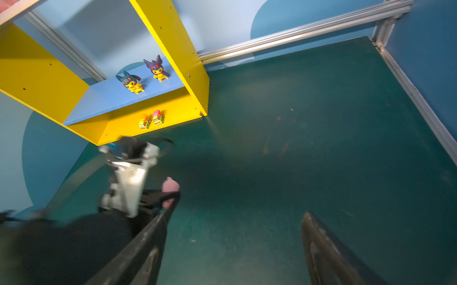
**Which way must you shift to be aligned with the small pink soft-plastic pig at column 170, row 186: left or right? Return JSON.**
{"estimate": "left"}

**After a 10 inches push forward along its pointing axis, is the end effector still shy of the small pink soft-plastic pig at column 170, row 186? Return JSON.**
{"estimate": false}

